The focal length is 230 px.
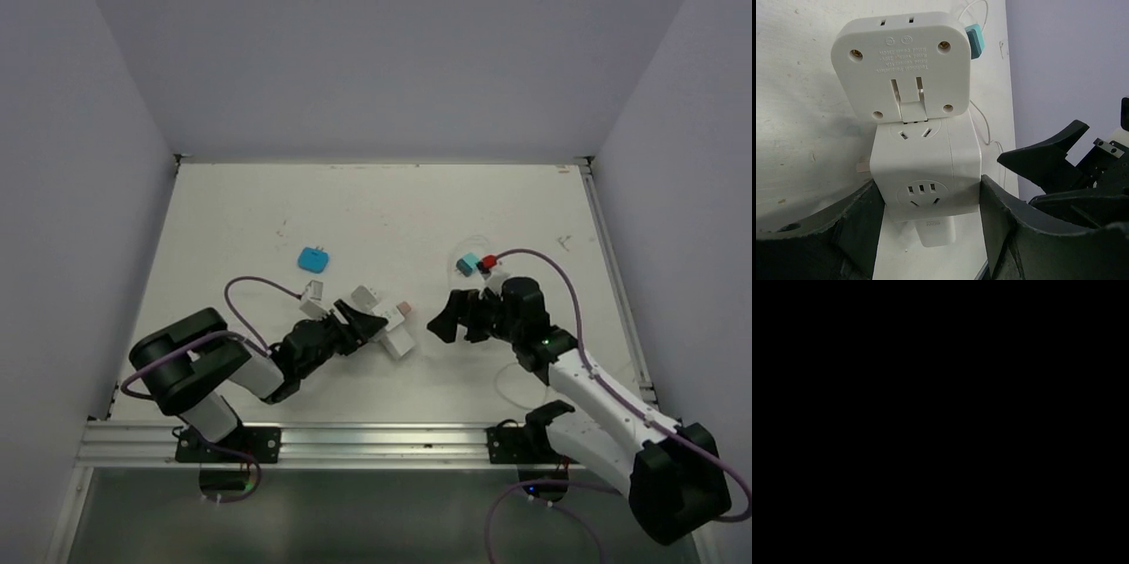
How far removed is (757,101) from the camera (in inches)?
4.52

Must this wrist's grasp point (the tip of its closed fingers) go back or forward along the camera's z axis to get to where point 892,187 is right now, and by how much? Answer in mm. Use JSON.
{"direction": "back", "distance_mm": 23}

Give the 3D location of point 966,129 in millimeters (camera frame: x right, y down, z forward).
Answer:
(11, -7, 129)

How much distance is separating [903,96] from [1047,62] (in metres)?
0.668

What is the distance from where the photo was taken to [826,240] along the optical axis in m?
0.070

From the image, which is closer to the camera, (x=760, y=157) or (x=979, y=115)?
(x=760, y=157)

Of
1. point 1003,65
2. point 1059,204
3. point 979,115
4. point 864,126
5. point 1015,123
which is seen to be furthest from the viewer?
point 1015,123

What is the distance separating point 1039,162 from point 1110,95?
1.529 feet

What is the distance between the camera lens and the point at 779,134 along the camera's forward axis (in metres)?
0.123

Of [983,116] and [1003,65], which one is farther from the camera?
[1003,65]

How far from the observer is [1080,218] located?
0.203m

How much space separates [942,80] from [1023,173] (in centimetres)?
22.4

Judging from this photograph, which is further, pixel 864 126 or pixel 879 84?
pixel 864 126

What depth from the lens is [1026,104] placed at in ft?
2.285

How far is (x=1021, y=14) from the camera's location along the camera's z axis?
27.15 inches

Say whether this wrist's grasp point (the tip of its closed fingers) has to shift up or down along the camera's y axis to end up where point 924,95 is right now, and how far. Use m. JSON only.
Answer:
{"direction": "up", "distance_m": 0.048}

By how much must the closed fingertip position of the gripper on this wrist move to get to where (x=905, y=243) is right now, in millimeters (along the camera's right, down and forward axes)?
(-29, 71, 62)

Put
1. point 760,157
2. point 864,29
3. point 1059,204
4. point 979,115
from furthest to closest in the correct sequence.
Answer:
point 979,115
point 1059,204
point 760,157
point 864,29

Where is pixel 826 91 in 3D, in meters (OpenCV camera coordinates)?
(-0.079, -0.033, 0.149)

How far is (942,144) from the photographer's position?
0.122 m

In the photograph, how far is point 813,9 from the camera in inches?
5.67

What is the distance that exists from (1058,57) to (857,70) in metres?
0.690

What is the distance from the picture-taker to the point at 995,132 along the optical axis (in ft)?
1.597

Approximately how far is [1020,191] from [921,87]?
0.677 metres

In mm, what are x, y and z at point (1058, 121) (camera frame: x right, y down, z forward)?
(327, -59, 658)

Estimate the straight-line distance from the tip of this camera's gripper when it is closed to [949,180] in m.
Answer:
0.024

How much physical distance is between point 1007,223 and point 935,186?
0.172 feet
